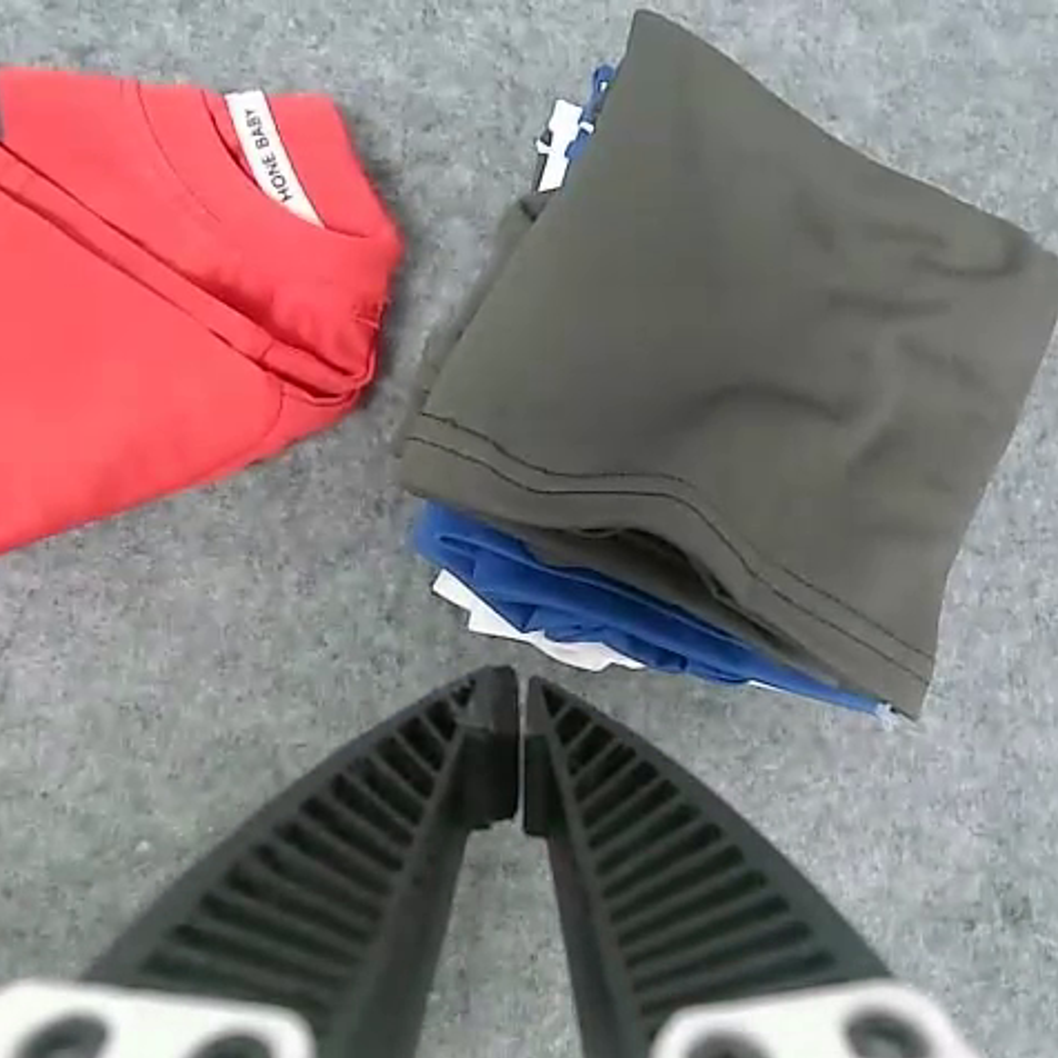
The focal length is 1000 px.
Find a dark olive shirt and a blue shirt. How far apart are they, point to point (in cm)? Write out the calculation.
Dark olive shirt: at (745, 376), depth: about 28.6 cm
Blue shirt: at (585, 596), depth: about 26.9 cm
Gap in the image plane: about 7.7 cm
Depth gap = 28.6 - 26.9 = 1.7 cm
Straight-line distance = sqrt(gap in the image plane^2 + depth gap^2) = sqrt(7.7^2 + 1.7^2) = 7.9 cm
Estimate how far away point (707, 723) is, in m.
0.323
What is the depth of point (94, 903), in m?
0.261
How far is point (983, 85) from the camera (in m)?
0.387
